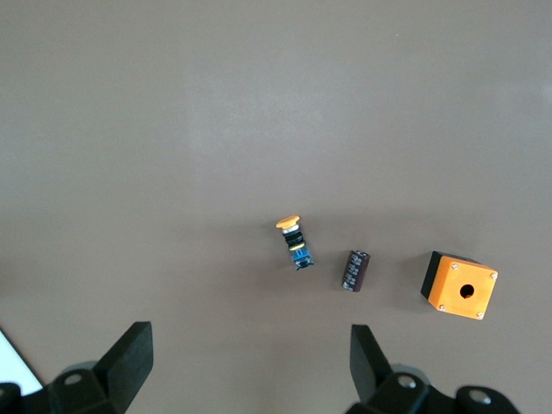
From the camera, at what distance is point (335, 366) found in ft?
1.92

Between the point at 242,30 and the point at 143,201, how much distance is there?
12.13 inches

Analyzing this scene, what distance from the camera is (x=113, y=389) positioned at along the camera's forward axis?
0.378ft

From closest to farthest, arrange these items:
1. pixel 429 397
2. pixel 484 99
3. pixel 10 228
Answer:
pixel 429 397 → pixel 484 99 → pixel 10 228

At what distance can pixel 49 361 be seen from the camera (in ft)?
1.96

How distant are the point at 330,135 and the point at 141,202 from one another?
322 mm

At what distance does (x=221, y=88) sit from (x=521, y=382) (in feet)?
2.31

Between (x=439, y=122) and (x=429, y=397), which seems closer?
(x=429, y=397)

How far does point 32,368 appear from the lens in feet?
1.97

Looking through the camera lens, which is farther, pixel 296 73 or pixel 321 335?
pixel 321 335

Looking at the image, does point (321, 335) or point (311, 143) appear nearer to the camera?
point (311, 143)

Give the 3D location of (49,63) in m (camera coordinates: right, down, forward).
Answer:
(-0.351, -0.223, 0.523)

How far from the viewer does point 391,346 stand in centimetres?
57.5

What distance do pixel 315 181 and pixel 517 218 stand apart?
0.33 metres

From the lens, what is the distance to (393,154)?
0.53 m

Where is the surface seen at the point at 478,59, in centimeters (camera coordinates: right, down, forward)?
(30.2, -22.1, 50.1)

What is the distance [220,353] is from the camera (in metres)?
0.59

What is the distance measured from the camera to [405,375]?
0.11 metres

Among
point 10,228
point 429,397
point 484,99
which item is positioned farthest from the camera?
point 10,228

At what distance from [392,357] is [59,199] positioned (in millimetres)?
621

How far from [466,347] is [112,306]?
2.008ft

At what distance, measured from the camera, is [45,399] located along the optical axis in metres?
0.10

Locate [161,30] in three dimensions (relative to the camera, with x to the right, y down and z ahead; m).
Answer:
(-0.173, -0.267, 0.510)
